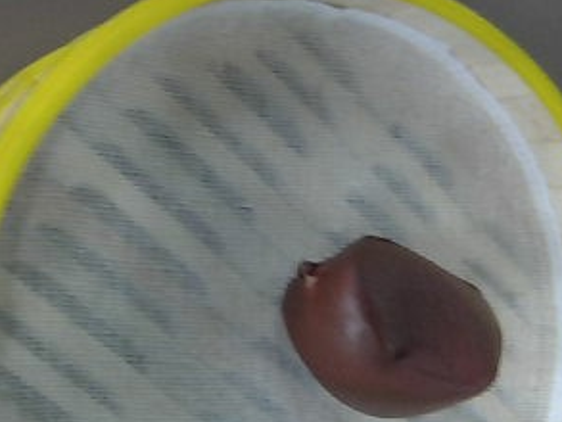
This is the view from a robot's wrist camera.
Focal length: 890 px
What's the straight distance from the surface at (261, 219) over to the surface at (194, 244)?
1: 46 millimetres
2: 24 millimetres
2
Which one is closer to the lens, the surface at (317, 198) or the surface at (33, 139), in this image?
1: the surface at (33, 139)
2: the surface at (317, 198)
1
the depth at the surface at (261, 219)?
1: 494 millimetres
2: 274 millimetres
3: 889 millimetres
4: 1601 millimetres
2
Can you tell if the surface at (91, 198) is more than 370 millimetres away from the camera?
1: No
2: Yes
1
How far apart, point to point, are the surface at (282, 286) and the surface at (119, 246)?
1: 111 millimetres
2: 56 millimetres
2
